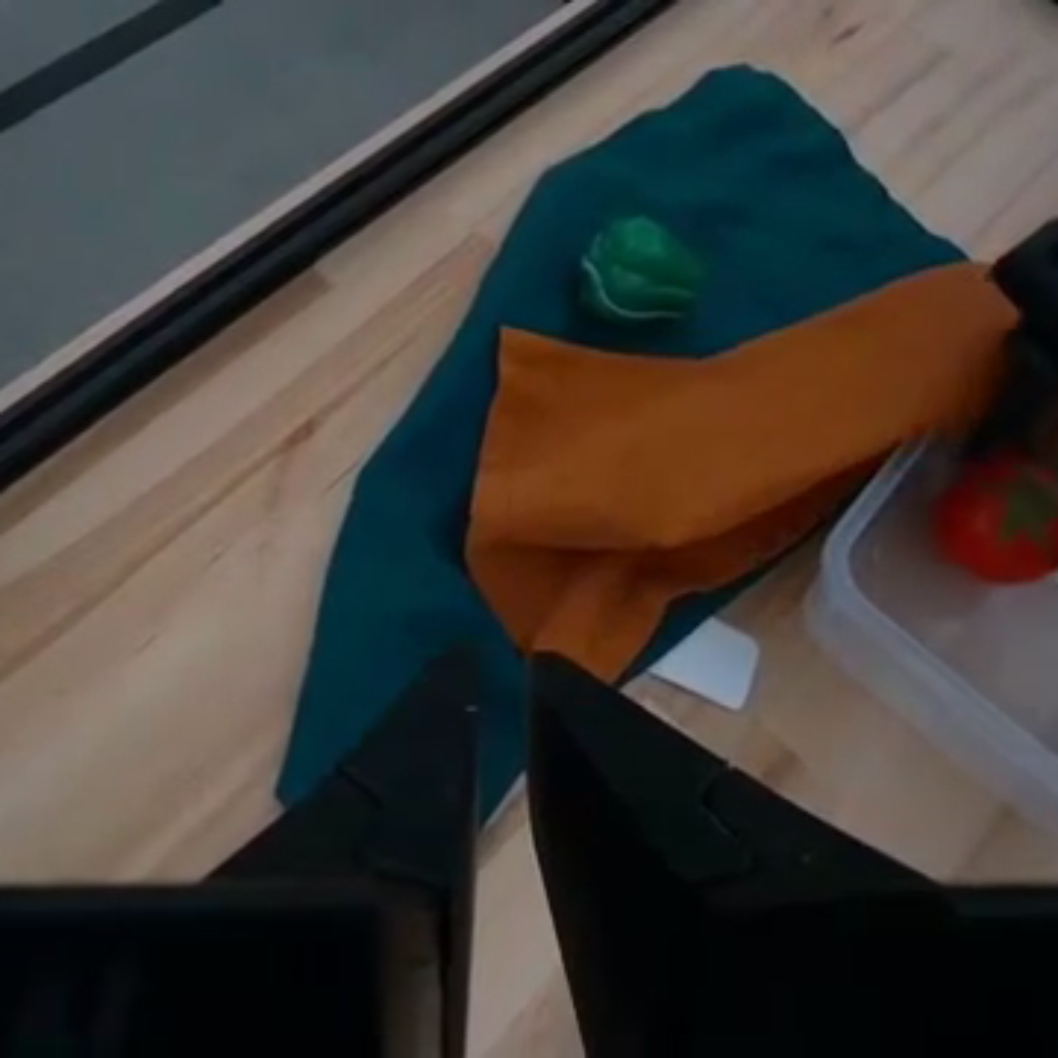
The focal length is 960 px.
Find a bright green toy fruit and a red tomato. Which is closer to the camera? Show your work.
Bright green toy fruit: at (639, 265), depth ~ 43.4 cm
Red tomato: at (1006, 509), depth ~ 39.1 cm
Compare the depths: 39.1 < 43.4
Closer: red tomato
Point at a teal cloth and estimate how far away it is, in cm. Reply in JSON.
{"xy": [733, 163], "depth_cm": 50.9}
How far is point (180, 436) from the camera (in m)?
0.424
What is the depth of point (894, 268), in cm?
49.6
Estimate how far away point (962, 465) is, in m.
0.409
